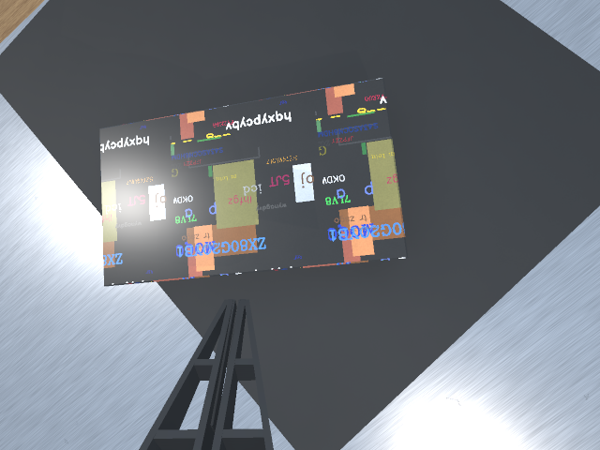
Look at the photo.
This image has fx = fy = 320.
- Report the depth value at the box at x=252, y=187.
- Roughly 16.5 cm
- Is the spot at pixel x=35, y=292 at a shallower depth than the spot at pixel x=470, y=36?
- Nope
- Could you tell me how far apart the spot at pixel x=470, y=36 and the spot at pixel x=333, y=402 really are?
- Roughly 22.3 cm
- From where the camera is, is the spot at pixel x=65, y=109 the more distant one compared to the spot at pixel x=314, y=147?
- Yep
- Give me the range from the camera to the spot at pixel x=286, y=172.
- Roughly 16.3 cm
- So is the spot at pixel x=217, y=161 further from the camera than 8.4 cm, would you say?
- Yep
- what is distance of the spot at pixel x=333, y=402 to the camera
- Roughly 17.7 cm
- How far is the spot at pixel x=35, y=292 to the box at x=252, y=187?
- Roughly 17.7 cm
